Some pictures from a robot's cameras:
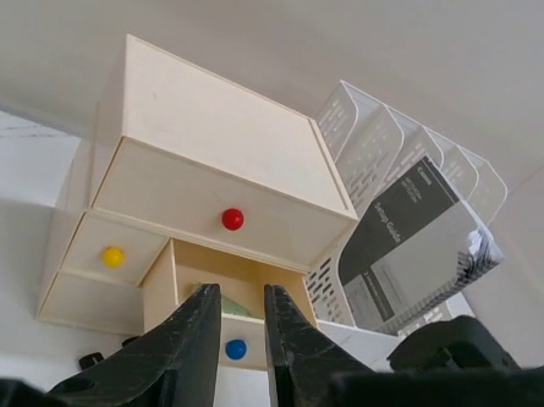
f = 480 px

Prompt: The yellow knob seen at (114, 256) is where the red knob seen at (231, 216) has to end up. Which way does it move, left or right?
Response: left

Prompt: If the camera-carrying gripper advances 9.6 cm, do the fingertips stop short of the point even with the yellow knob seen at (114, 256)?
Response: yes

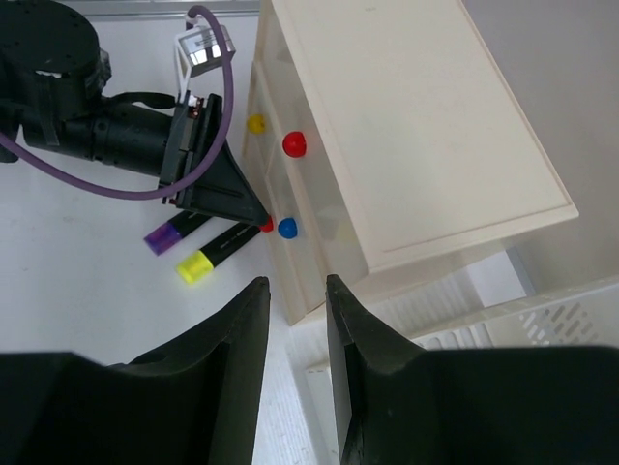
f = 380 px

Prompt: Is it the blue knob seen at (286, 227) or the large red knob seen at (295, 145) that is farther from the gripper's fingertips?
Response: the blue knob

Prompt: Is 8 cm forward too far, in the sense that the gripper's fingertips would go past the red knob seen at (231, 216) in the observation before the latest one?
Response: no

